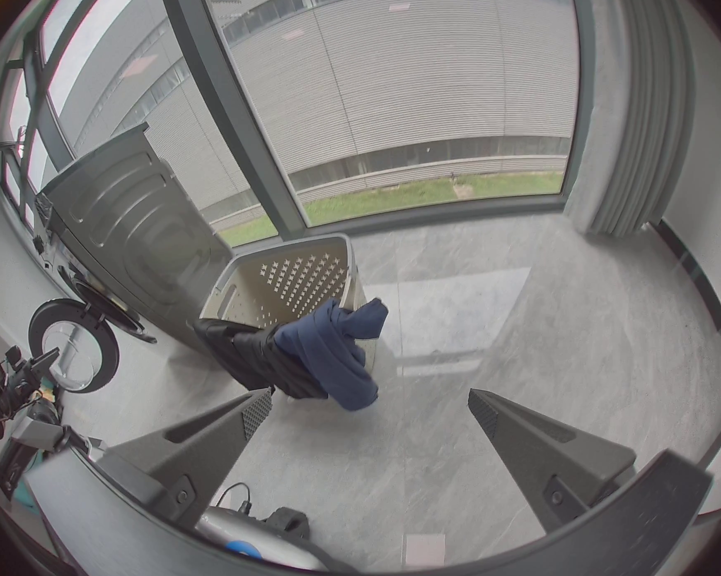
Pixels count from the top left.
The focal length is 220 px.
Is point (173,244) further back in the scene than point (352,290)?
Yes
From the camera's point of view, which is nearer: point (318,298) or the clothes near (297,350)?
Looking at point (318,298) and the clothes near (297,350), what sits nearer the lens is the clothes near (297,350).
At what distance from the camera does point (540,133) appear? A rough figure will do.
Point (540,133) appears at a camera distance of 62 cm.
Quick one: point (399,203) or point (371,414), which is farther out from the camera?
Out of point (371,414) and point (399,203), the one further from the camera is point (399,203).
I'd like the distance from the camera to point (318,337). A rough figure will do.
The range from the camera to point (318,337) is 33 cm.
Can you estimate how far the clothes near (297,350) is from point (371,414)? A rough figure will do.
distance from point (371,414) to the clothes near (297,350) is roughly 33 cm
